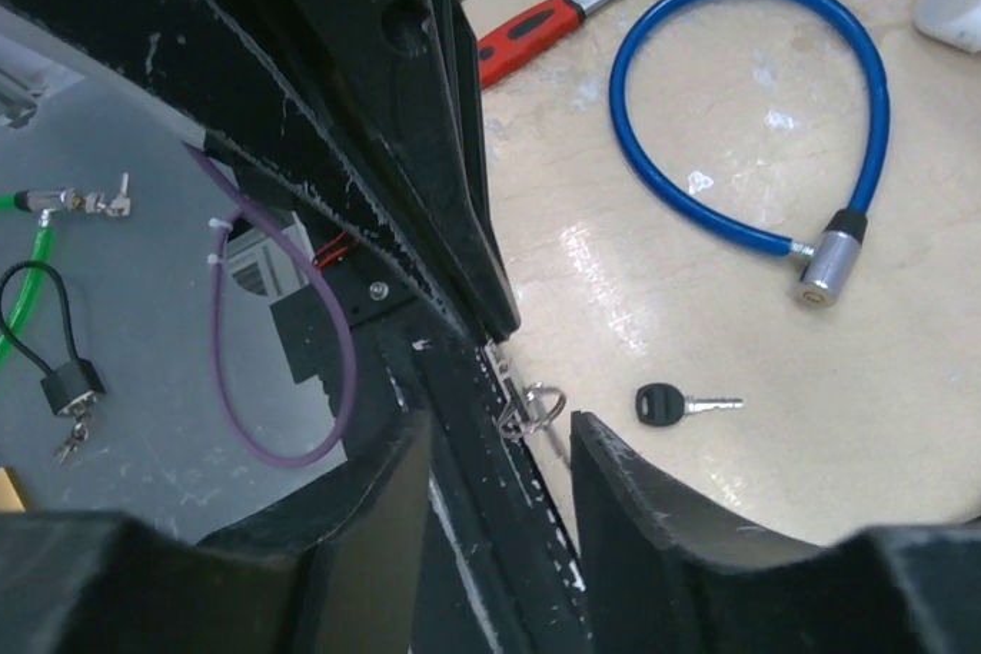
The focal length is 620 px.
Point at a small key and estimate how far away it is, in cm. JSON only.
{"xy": [662, 405], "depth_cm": 37.7}
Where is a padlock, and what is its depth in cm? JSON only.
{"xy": [2, 482], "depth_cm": 44.5}
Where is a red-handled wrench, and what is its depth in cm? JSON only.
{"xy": [532, 32], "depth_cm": 46.3}
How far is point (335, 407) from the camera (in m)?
0.421
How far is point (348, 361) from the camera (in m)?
0.426
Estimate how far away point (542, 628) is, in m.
0.359
